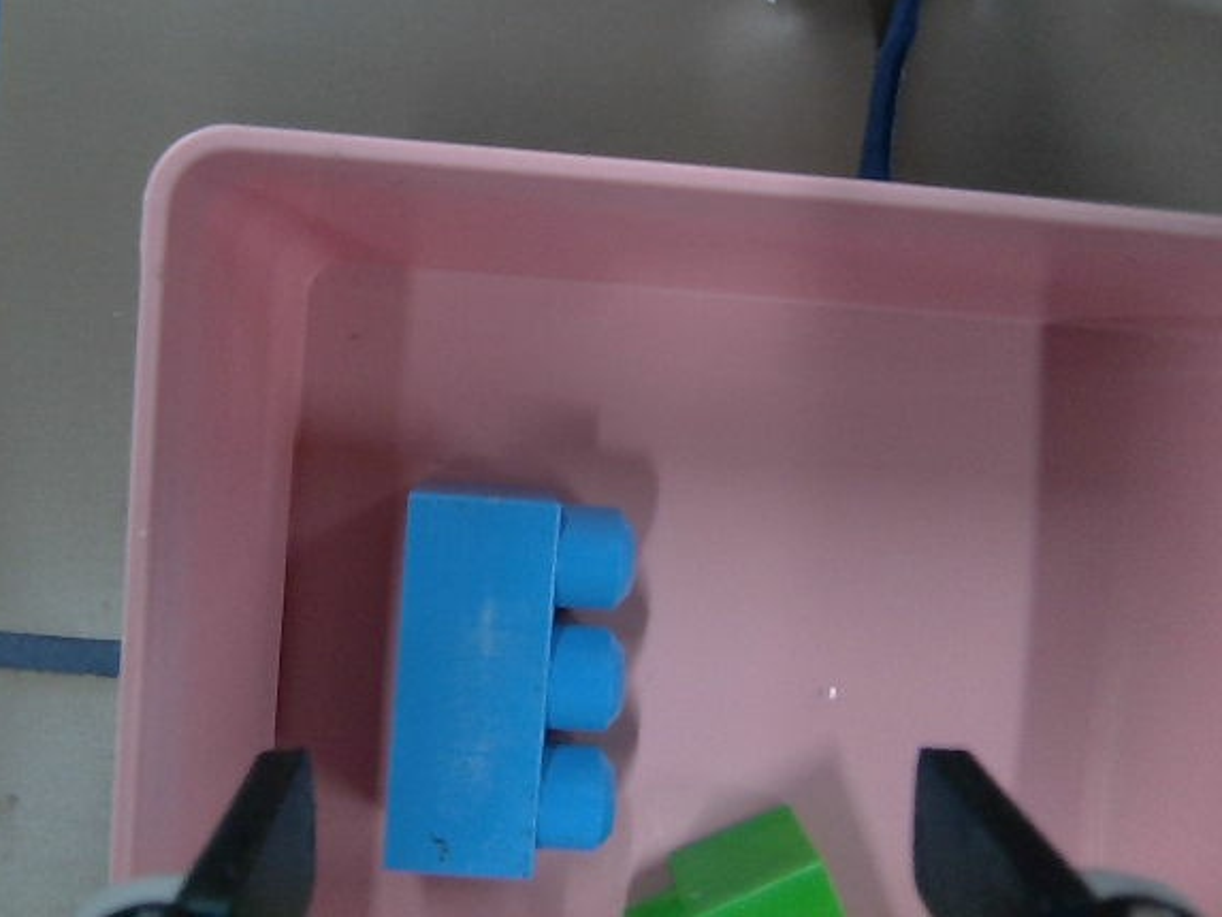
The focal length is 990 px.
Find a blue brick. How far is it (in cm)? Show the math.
Pixel: (493, 672)
Opposite edges: (494, 876), (524, 493)
Size in pixels = √((524 − 494)² + (876 − 493)²) = 384 px
Physical size ≈ 10.2 cm
Distance = focal length × physical size ÷ size in pixels = 990 × 10.2 ÷ 384 = 26.3 cm
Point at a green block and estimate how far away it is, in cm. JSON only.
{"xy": [760, 869], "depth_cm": 29.4}
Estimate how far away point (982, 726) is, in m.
0.33
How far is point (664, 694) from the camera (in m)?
0.32
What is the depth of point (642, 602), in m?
0.32
